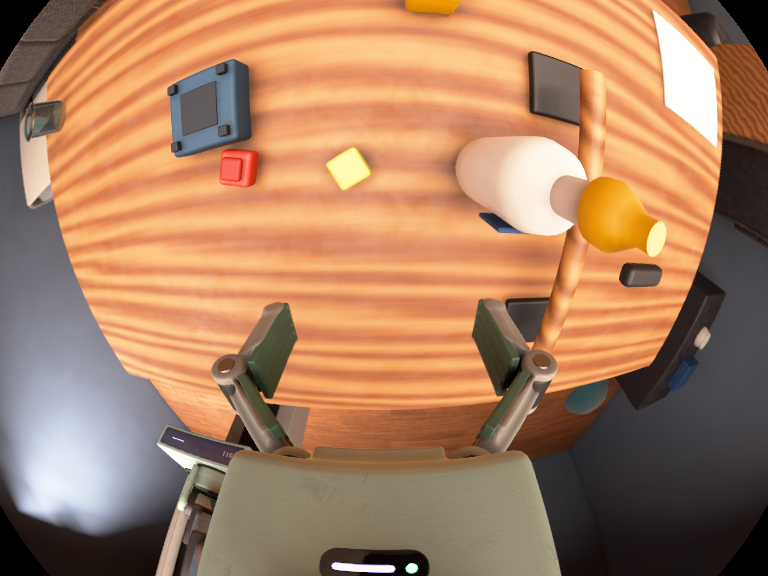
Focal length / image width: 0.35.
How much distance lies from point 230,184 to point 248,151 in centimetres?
4.5

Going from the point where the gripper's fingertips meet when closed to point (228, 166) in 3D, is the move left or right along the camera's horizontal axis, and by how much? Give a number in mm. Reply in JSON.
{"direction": "left", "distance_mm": 173}

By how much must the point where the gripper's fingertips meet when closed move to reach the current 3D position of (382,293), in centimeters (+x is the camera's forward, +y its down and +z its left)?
(22.5, -0.9, 0.2)

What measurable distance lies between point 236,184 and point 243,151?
40 millimetres

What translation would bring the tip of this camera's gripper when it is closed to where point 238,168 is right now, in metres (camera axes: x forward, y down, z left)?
(0.107, -0.148, 0.160)

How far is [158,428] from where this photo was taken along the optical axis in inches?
68.53

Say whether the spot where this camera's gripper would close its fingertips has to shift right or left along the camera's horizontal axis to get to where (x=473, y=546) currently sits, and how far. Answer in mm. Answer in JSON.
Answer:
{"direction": "right", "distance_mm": 16}

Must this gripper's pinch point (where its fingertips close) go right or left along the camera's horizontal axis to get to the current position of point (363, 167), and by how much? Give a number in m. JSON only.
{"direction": "left", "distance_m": 0.021}

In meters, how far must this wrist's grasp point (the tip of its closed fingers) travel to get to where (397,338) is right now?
0.273

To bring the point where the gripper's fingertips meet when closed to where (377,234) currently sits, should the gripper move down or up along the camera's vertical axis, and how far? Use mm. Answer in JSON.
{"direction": "up", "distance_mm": 82}

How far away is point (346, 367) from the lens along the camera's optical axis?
17.09 inches

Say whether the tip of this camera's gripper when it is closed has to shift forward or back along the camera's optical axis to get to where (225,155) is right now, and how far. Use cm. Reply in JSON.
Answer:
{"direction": "forward", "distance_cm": 10.6}

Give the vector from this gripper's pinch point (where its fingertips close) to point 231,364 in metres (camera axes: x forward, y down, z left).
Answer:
(-0.047, 0.013, 0.059)

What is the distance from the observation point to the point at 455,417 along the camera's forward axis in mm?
1816

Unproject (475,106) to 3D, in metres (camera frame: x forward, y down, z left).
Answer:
(0.239, -0.205, -0.103)

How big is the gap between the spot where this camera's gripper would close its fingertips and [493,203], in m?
0.124

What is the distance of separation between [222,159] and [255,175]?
0.047m

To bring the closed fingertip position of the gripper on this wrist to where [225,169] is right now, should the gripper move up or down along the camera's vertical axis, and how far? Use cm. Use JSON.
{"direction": "up", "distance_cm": 15.0}

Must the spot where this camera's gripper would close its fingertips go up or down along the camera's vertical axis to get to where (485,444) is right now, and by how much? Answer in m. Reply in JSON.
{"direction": "down", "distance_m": 0.032}

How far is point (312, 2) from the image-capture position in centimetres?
16.9
